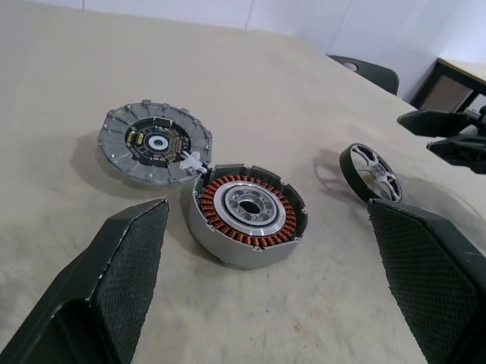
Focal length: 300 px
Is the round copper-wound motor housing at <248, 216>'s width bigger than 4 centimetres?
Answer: Yes
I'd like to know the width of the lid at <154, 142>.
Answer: About 8.3 centimetres
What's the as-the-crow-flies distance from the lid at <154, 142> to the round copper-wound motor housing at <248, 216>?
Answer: About 9.1 centimetres
